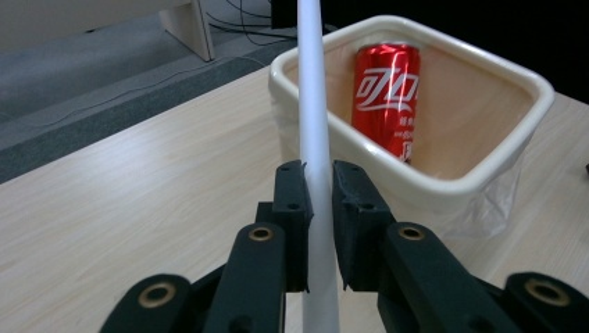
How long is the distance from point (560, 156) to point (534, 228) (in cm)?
13.2

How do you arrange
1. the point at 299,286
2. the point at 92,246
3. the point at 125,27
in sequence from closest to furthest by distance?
the point at 299,286 → the point at 92,246 → the point at 125,27

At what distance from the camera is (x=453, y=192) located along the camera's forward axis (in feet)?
0.492

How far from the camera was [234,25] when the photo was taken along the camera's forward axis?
6.323 ft

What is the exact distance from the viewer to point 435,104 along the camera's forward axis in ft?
0.942

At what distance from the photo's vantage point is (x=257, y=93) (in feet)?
1.459

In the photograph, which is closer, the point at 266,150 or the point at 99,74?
the point at 266,150

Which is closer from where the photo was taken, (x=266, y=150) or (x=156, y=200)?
(x=156, y=200)

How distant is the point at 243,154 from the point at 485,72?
255 millimetres

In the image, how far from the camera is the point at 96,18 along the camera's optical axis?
1.233 m

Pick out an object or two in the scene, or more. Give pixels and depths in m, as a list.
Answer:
- red can (385, 97): 0.249 m
- white tube (314, 139): 0.110 m
- cream square bin (443, 183): 0.151 m

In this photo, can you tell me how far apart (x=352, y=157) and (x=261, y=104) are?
277mm

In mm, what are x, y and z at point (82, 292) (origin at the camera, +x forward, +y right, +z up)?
(257, -182, -108)

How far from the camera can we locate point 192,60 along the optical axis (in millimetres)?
1682

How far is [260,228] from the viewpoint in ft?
0.243

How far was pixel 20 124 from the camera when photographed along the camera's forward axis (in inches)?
52.32

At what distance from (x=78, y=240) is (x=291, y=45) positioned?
171.6cm

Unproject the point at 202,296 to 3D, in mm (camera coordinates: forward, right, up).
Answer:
(65, -20, -28)
